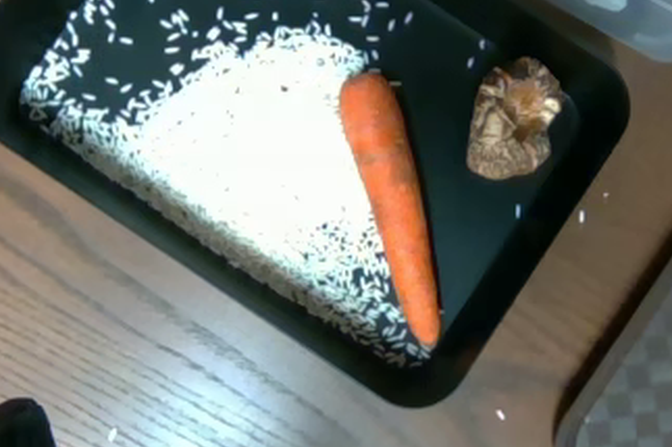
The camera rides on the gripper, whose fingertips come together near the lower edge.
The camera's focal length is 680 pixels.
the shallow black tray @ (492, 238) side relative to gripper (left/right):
right
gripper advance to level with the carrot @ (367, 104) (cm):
24
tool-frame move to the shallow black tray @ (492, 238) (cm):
right 6 / down 10 / forward 23
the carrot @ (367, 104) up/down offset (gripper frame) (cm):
down 3
